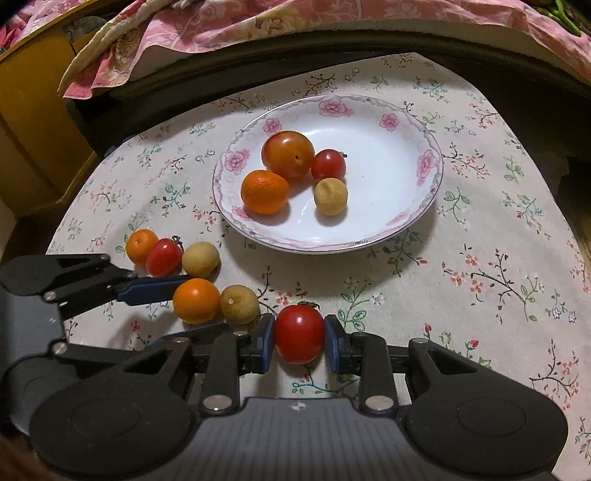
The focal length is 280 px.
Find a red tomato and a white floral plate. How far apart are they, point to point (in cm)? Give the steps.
Red tomato: at (298, 324), depth: about 13.2 cm
White floral plate: at (395, 162), depth: about 21.6 cm
Gap in the image plane: about 14.0 cm
Depth gap = 21.6 - 13.2 = 8.4 cm
Total distance = sqrt(gap in the image plane^2 + depth gap^2) = sqrt(14.0^2 + 8.4^2) = 16.3 cm
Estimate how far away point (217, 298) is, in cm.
17.8
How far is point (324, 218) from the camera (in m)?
0.205
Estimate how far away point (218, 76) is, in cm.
31.0
